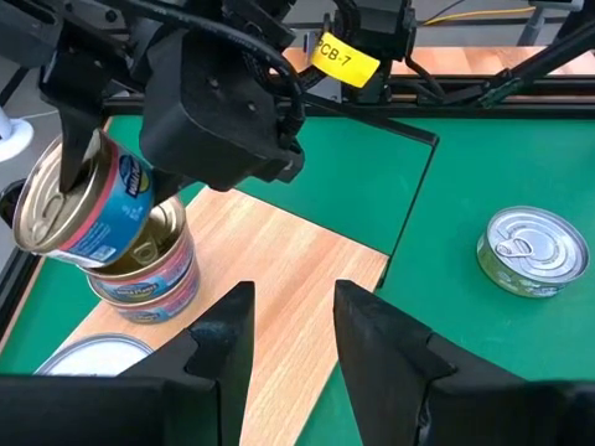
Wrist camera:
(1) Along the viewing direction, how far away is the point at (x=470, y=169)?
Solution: 19.2 inches.
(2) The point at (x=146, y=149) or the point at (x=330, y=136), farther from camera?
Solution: The point at (x=330, y=136).
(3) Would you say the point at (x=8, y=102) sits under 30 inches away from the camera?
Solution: No.
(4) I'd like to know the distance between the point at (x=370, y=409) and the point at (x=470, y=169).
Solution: 17.9 inches.
